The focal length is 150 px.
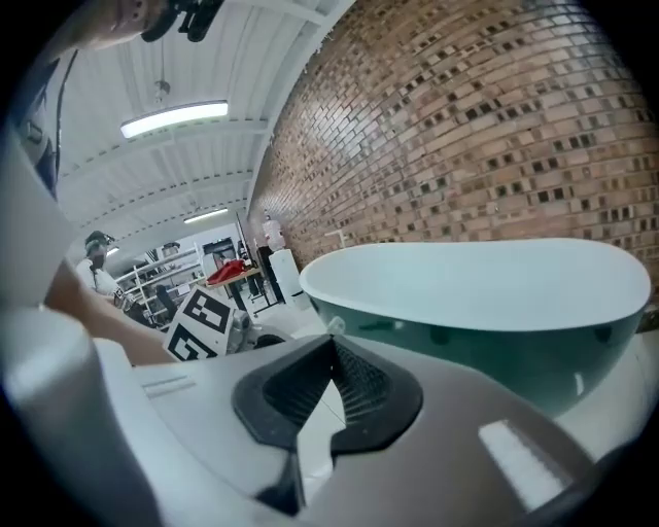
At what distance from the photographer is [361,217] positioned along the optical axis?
1113 millimetres

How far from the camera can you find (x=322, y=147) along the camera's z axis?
3.751 feet

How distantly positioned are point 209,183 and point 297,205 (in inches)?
98.04

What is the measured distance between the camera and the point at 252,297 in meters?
3.454

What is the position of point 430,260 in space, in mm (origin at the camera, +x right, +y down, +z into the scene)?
(491, 8, 720)

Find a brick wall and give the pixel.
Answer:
(495,124)

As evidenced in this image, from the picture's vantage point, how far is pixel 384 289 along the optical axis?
2.798ft

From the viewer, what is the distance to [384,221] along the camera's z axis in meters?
0.974

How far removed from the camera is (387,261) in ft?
2.911

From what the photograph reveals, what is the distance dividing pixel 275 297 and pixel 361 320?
2.530 m

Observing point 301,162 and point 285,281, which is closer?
point 301,162

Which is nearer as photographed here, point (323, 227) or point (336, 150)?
point (336, 150)

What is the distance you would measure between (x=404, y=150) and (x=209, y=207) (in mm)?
4957

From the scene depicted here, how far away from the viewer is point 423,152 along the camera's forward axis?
633 mm

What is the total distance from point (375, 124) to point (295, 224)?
1.521 m

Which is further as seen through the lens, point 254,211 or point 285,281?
point 254,211

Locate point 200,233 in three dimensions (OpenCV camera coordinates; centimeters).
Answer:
(-374.5, -73.3, 355.8)

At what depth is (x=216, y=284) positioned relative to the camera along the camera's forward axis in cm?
112.2
